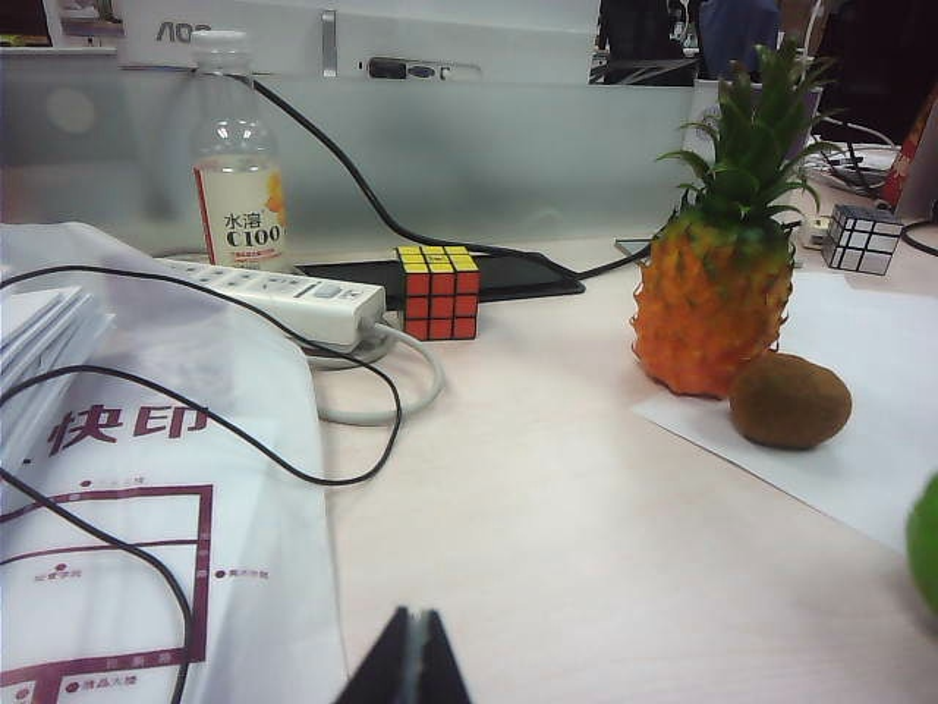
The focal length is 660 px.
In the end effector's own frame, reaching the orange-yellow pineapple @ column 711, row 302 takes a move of 6 in right, 4 in down and 13 in forward.
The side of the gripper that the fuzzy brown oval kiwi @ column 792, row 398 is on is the right.
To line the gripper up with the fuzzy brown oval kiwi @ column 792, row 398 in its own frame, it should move 8 in right and 5 in down.
